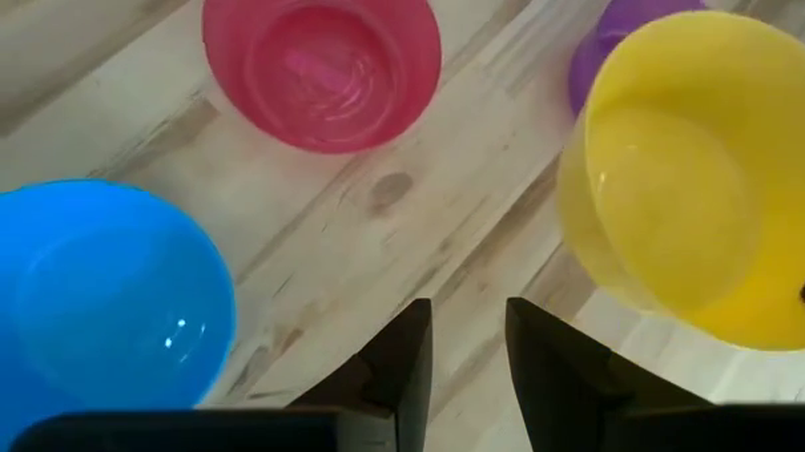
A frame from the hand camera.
For reaching the yellow bowl located at x=705, y=173, does the pink-red bowl located at x=326, y=64 go up or down in the picture? Return JSON. -> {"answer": "down"}
Is the yellow bowl located at x=705, y=173 left of the robot's gripper in this frame? Return JSON. -> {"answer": false}
The pink-red bowl located at x=326, y=64 to the left of the fingertips? Return JSON. -> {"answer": true}
I need the blue bowl located at x=120, y=314 lined up with the gripper without moving the gripper. Should I move it left or right, as it appears in the image? Return JSON. -> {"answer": "right"}
is the blue bowl located at x=120, y=314 down or up from the pink-red bowl located at x=326, y=64 in the photo? one word answer
Return JSON. -> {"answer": "down"}
